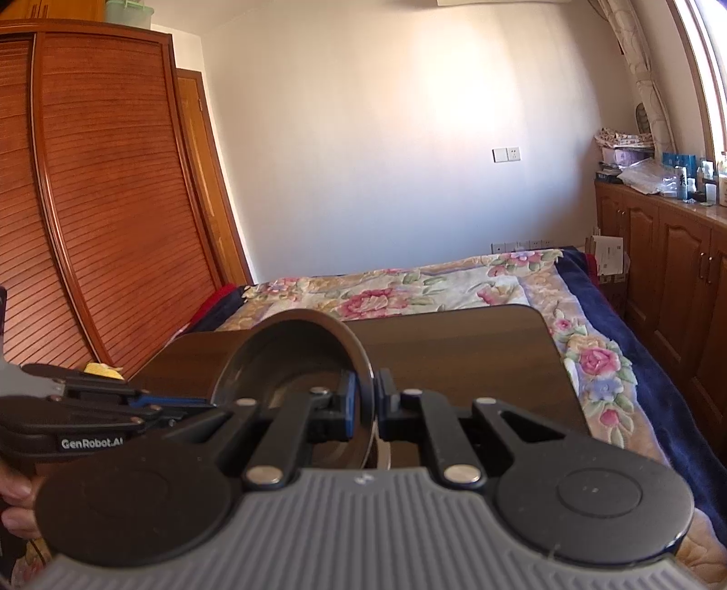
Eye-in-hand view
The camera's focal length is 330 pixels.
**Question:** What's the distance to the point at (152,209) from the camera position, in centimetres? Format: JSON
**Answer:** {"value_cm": 107.9}

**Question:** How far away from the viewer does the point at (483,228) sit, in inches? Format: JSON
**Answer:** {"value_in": 79.7}

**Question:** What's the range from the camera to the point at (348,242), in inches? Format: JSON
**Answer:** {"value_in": 89.8}

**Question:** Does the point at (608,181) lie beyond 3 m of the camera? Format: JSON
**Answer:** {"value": false}

